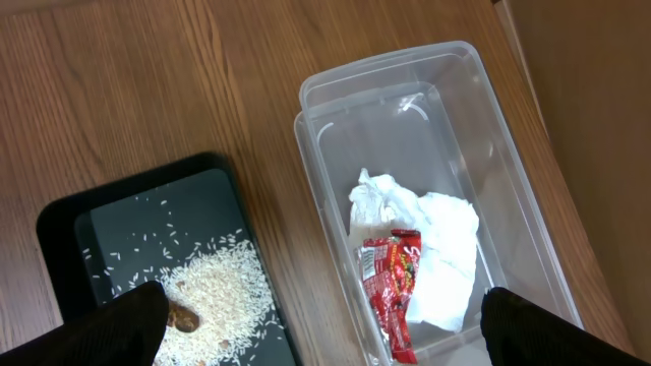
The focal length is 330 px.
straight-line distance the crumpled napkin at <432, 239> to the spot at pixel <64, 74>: 45 cm
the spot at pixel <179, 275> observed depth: 35 cm
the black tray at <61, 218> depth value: 33 cm
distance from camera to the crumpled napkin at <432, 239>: 37 cm
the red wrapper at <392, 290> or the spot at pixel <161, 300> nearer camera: the spot at pixel <161, 300>
